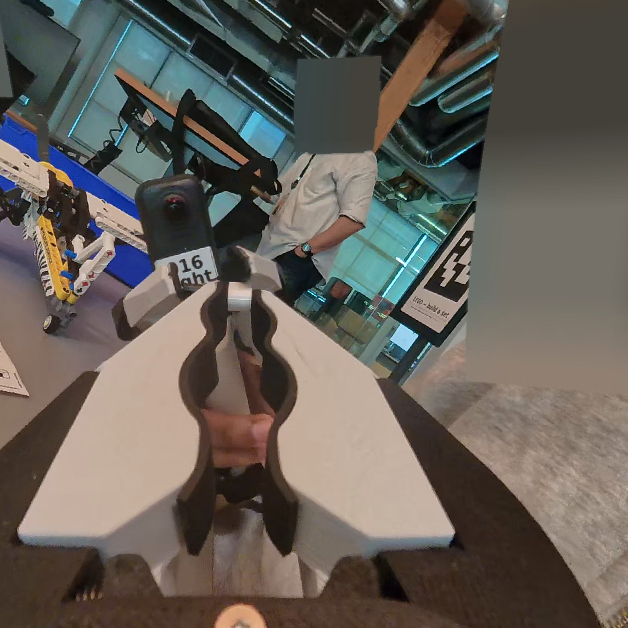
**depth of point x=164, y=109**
The depth is 1713 mm.

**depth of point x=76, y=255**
The depth is 322 mm.

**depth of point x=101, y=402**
The depth is 81 mm.

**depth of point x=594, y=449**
The depth is 215 mm.

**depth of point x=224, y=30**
The depth is 4994 mm.

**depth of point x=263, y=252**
The depth is 2322 mm.

